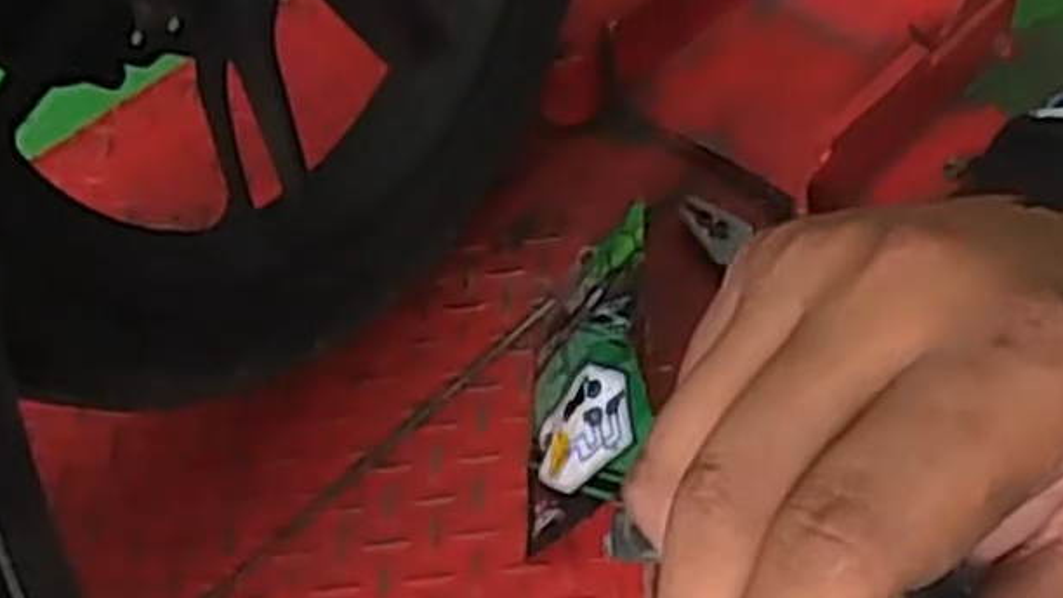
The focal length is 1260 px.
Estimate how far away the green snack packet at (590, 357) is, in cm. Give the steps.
Opposite edges: (644, 204), (529, 552)
True size: about 18.8 cm
Size in the image = sqrt((644 - 529)^2 + (552 - 204)^2) = 367 px
Depth = focal length * true size / size in the image = 1260 * 18.8 / 367 = 64.5 cm
